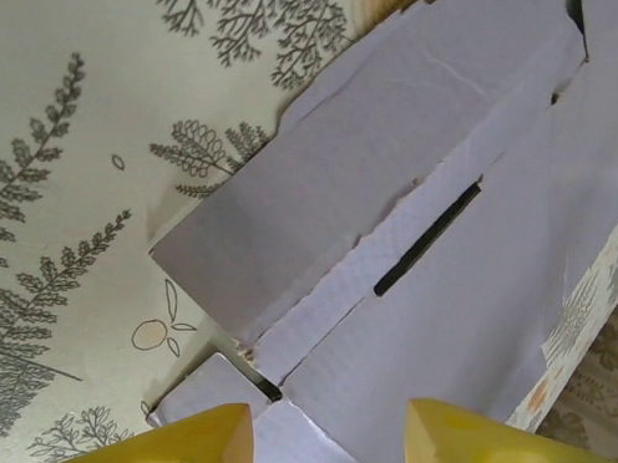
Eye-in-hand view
Operator: distance from camera to pixel <425, 105>?
Robot: 12.8 centimeters
Operator: distance from camera to pixel <273, 361>?
Robot: 12.7 centimeters
Operator: distance from camera to pixel <490, 270>?
Robot: 20.1 centimeters
Operator: distance from camera to pixel <196, 97>?
Robot: 9.2 centimeters
Operator: distance from camera to pixel <344, 121>?
Robot: 11.8 centimeters
Operator: distance from camera to pixel <80, 161>?
Robot: 8.3 centimeters
Operator: how far away is pixel <283, 1> from the camera in this shot
Robot: 9.7 centimeters
Operator: Please estimate how far pixel <490, 270> lies from pixel <273, 361>.
Robot: 11.5 centimeters
